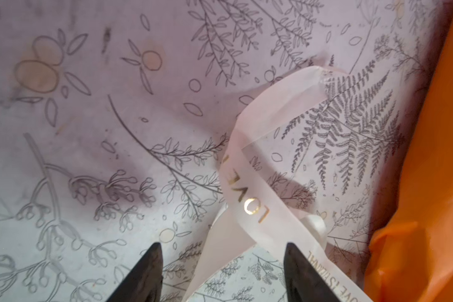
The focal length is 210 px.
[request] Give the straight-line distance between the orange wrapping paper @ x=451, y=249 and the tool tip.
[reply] Approximately 182mm.
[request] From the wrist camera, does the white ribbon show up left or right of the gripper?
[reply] Right.
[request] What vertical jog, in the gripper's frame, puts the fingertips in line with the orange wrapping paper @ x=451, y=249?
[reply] 52mm down.
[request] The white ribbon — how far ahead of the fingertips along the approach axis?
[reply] Approximately 20mm.
